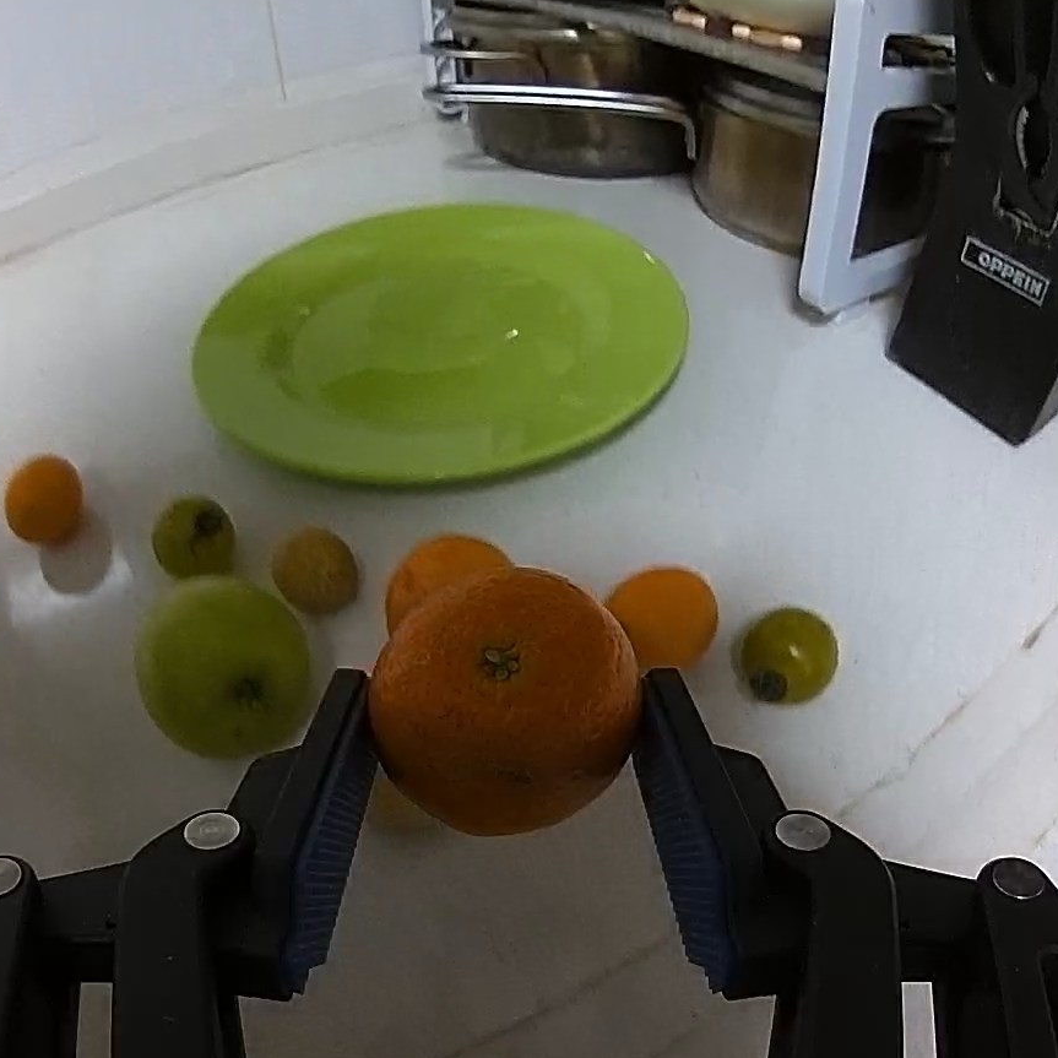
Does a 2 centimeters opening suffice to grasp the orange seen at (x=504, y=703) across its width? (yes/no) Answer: No
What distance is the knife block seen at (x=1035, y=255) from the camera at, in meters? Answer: Approximately 0.237 meters.
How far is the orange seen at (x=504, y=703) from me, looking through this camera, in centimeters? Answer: I'd estimate 9.9 centimeters.
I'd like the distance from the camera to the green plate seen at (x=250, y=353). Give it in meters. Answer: About 0.321 meters.
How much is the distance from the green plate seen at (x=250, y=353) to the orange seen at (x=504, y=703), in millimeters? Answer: The distance is about 264 millimeters.
